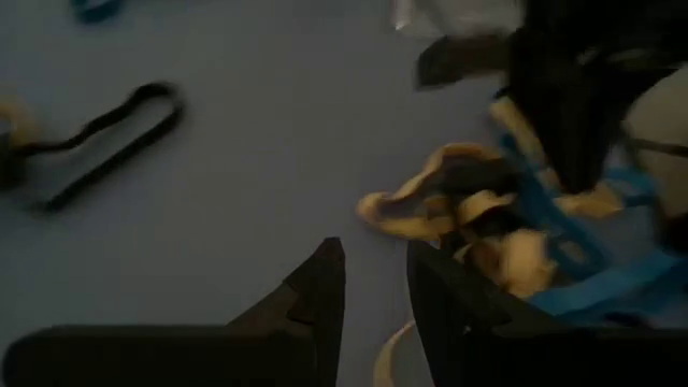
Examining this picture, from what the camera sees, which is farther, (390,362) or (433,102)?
(433,102)

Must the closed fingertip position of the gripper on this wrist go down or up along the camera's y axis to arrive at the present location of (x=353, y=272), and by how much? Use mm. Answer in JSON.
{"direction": "down", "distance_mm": 36}

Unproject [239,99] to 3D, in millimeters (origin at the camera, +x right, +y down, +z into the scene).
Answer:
(-103, -94, 334)

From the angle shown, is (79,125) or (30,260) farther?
(79,125)

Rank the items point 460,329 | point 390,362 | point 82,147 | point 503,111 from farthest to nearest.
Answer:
point 503,111, point 82,147, point 390,362, point 460,329

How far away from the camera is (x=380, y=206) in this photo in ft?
0.916

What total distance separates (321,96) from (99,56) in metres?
0.226

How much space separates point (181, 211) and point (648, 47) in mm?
312

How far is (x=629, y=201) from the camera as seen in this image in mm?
308

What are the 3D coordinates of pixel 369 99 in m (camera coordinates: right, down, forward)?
(0.023, -0.099, 0.355)

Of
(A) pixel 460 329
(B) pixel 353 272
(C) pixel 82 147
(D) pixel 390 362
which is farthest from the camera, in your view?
(C) pixel 82 147

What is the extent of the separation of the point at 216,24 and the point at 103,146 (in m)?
0.197

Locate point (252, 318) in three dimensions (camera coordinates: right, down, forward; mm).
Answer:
(-16, 21, 60)

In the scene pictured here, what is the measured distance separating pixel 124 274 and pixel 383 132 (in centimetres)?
23.9

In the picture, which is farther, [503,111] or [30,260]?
[503,111]

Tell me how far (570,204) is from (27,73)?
49.8 cm

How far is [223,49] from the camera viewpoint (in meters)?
0.371

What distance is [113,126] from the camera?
0.298m

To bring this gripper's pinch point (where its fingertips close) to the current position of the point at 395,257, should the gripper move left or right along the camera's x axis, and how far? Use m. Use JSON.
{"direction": "right", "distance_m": 0.027}

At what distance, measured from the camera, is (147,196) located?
266 mm

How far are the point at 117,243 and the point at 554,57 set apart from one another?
29.7cm

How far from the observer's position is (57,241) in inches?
9.41

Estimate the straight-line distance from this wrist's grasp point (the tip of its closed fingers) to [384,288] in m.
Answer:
0.147

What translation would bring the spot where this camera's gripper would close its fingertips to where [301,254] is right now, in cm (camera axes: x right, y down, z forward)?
(-4.3, 2.3, 14.6)

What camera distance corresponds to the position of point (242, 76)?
1.154 feet

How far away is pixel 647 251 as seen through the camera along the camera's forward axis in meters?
0.294

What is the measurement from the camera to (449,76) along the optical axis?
6.86 inches
